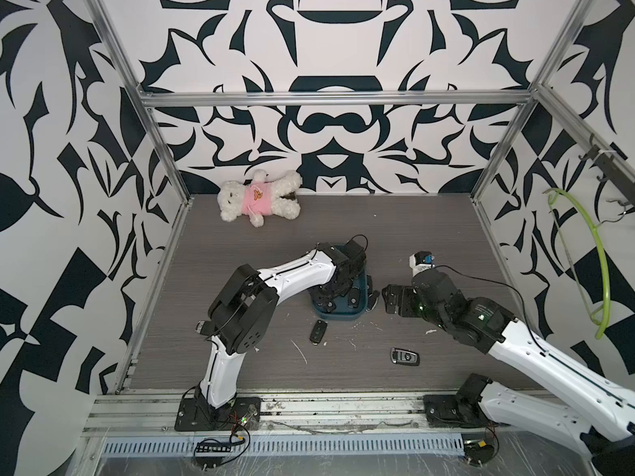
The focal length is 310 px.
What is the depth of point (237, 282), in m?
0.52
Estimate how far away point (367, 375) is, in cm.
81.3
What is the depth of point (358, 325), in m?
0.90
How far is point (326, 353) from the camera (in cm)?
85.0
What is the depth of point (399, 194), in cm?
125.6
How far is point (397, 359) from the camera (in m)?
0.83
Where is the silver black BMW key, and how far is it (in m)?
(403, 357), 0.827 m
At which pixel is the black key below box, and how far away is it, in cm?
(318, 329), 87.3 cm
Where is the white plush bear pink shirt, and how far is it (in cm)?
(257, 199), 110.3 cm
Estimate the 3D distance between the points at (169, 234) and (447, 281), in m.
1.01
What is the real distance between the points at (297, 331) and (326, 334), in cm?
8.2
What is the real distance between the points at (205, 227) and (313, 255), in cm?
61.4
